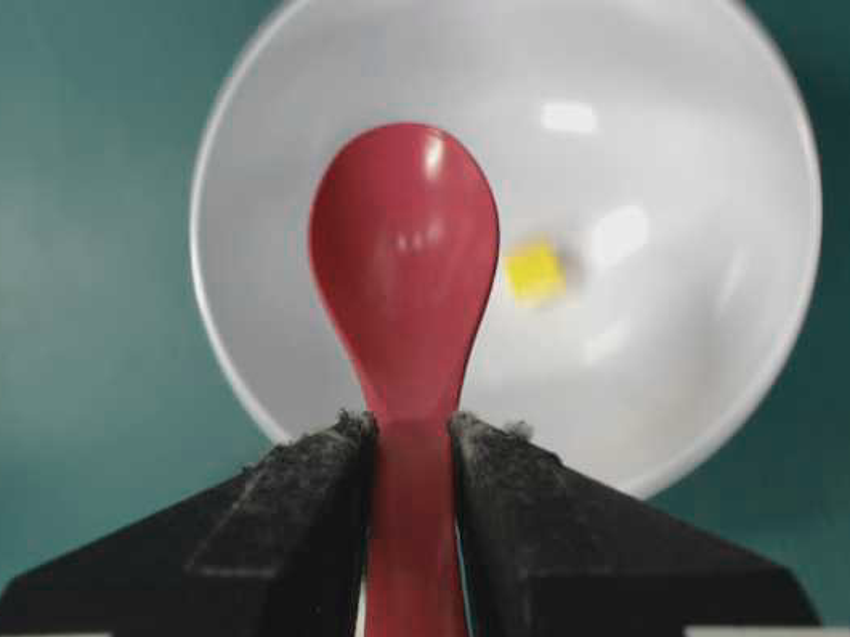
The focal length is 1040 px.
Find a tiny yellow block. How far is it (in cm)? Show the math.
Pixel: (534, 273)
Endpoints: (527, 244), (541, 302)
Apparent size = √((541 − 527)² + (302 − 244)²) = 60 px
Actual size ≈ 1.7 cm
Depth = focal length × actual size / apparent size = 1040 × 1.7 / 60 = 29.5 cm
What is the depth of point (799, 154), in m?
0.240
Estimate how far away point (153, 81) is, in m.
0.334
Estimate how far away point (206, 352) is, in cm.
32.8
